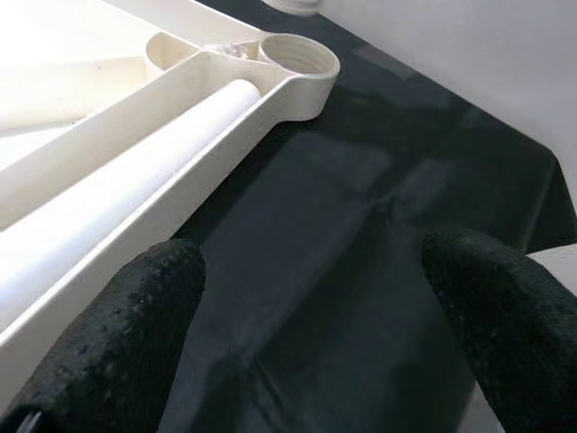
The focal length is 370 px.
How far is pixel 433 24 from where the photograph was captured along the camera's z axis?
0.394 meters

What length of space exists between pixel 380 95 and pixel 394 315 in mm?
209

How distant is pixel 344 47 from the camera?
0.363 meters

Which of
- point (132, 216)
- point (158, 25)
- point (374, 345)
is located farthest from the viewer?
point (158, 25)

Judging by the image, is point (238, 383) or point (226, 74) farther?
point (226, 74)

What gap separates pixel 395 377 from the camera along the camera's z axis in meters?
0.164

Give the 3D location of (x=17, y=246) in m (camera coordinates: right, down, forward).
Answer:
(-0.091, 0.009, 0.123)

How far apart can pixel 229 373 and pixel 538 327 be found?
0.119 m

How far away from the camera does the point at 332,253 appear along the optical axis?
0.654 feet

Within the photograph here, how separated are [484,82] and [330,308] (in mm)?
355

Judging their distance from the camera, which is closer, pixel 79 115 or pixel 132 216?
pixel 132 216

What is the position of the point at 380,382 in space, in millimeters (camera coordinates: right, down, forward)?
(41, 72, 161)

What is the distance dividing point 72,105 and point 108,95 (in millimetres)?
19

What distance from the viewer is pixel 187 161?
0.577 ft

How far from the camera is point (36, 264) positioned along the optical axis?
0.123 meters

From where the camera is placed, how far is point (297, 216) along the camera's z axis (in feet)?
0.689

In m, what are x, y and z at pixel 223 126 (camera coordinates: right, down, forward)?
(-0.036, -0.050, 0.200)

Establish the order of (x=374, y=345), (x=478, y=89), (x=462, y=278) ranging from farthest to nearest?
(x=478, y=89), (x=374, y=345), (x=462, y=278)

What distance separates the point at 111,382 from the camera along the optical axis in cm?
5.7

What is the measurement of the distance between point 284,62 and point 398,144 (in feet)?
0.344

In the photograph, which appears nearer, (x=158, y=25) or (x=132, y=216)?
(x=132, y=216)

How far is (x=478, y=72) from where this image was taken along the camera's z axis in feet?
1.306

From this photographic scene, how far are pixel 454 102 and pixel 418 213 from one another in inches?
6.92
